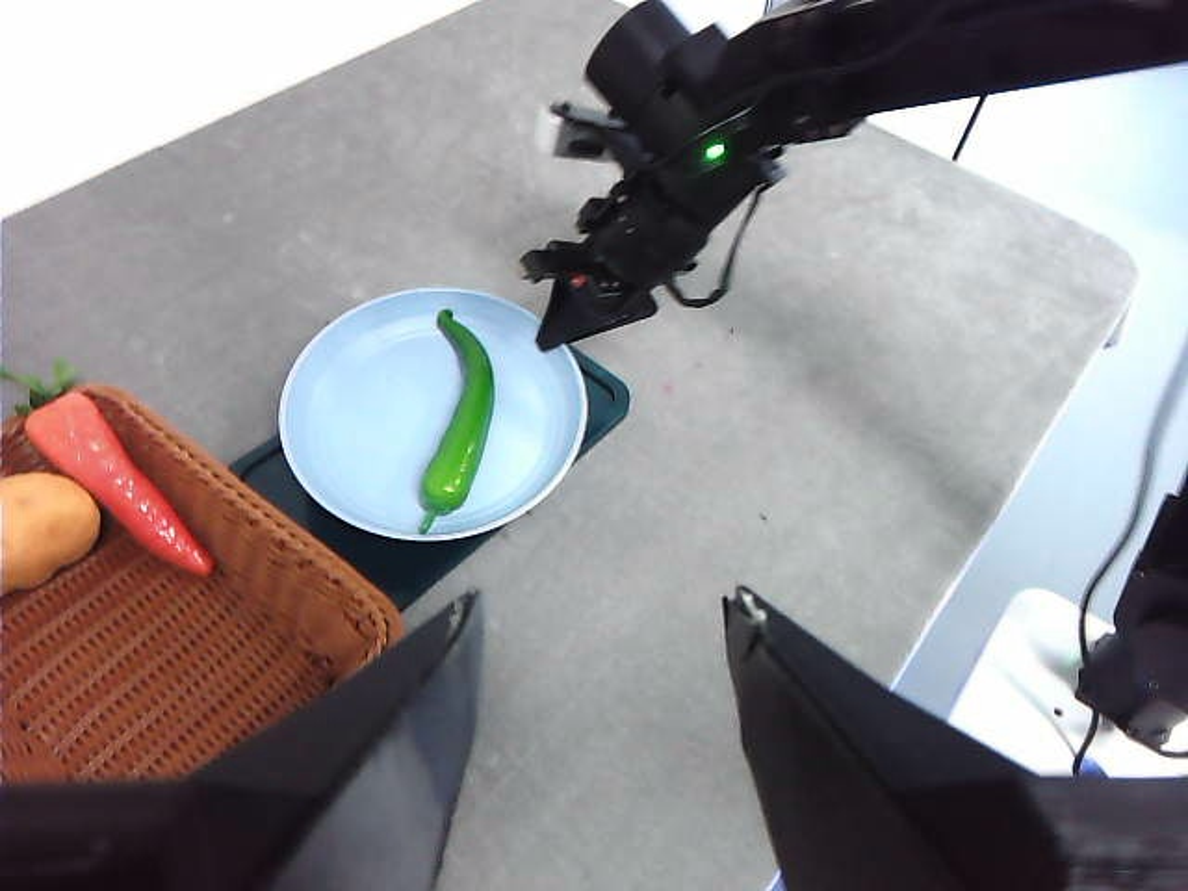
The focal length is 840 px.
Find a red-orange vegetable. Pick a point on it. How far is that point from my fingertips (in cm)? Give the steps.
Where the fingertips would meet: at (607, 616), depth ≈ 13.3 cm
Red-orange vegetable: at (121, 479), depth ≈ 50.6 cm
Forward = object depth - fingertip depth = 50.6 - 13.3 = 37.3 cm
Right of the fingertips ≈ -29.0 cm
Down from the fingertips ≈ -0.7 cm
Total distance = √(forward² + right² + down²) = √(37.3² + (-29.0)² + (-0.7)²) = 47.3 cm
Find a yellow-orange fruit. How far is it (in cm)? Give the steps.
Position in the image: (38, 529)
Edges: (50, 472), (50, 578)
Apparent size = 578 - 472 = 106 px
True size ≈ 6.1 cm
Distance = focal length · true size / apparent size = 840 · 6.1 / 106 = 48.3 cm
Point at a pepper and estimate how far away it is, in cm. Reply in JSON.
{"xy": [459, 424], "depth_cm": 59.9}
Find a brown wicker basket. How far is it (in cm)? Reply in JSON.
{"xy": [188, 650], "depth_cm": 48.9}
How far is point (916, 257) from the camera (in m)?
0.794
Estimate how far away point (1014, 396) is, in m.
0.695
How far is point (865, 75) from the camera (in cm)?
39.9
